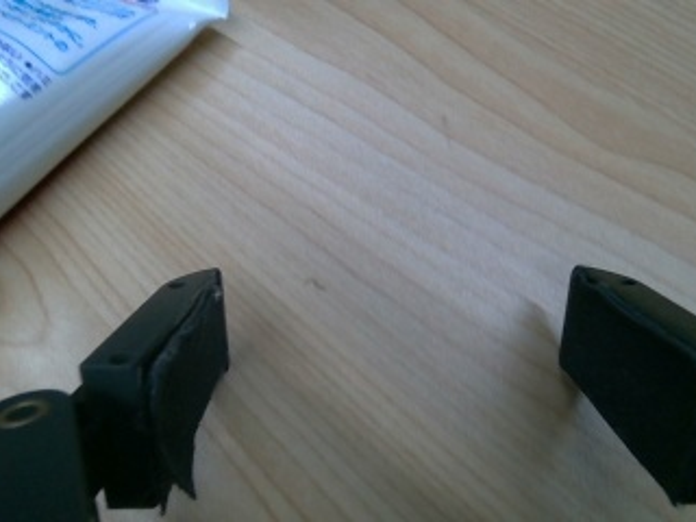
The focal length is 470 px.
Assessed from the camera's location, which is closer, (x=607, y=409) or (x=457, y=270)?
(x=607, y=409)

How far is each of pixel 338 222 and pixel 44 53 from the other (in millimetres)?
75

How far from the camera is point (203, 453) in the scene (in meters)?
0.10

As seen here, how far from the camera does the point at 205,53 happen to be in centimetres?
13.2

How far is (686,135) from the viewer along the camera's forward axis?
12.2cm

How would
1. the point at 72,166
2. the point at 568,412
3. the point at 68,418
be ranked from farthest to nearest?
the point at 72,166 → the point at 568,412 → the point at 68,418

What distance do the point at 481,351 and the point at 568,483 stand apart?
0.103 ft

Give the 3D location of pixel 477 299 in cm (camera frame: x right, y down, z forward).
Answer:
(3.0, 0.9, 10.8)

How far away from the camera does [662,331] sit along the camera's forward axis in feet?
0.22

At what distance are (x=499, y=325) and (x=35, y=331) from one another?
0.344 ft

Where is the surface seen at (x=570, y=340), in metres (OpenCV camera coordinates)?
(0.041, 0.015, 0.086)

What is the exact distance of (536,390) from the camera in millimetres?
102

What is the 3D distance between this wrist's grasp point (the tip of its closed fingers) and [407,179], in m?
0.03

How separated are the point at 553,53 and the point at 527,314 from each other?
0.08 m

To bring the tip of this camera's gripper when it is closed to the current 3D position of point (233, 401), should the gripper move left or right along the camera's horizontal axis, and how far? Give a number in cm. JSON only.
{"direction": "left", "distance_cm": 3.5}

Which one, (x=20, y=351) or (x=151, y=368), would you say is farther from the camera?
(x=20, y=351)

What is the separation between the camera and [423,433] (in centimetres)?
9.9

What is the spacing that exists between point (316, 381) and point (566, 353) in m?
0.05

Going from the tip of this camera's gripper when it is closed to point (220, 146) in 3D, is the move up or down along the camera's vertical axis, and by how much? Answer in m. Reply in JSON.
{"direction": "up", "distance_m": 0.038}

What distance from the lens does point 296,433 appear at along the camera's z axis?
9.9 centimetres

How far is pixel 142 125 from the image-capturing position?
0.12 meters

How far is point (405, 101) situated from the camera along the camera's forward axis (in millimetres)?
126

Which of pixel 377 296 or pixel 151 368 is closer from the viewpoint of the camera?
pixel 151 368

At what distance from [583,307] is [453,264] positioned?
0.03 metres

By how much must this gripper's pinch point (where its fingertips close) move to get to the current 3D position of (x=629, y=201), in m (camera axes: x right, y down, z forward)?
(0.060, -0.023, 0.004)

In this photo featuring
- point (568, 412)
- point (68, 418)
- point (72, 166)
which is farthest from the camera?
point (72, 166)

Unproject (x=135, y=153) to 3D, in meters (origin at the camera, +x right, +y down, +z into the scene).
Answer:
(-0.055, -0.028, 0.122)
